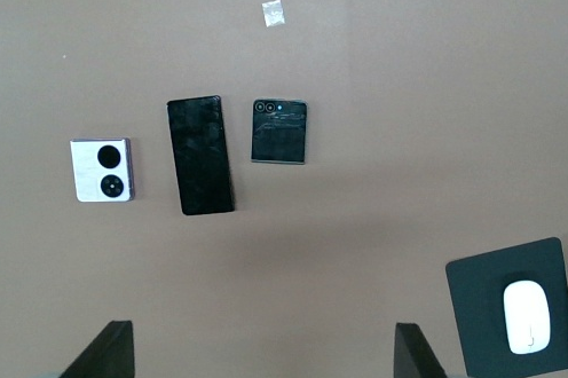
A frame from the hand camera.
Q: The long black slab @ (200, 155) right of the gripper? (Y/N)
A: N
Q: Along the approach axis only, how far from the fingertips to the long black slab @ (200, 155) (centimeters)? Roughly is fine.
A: 43
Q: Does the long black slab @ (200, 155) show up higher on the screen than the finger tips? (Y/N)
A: Y
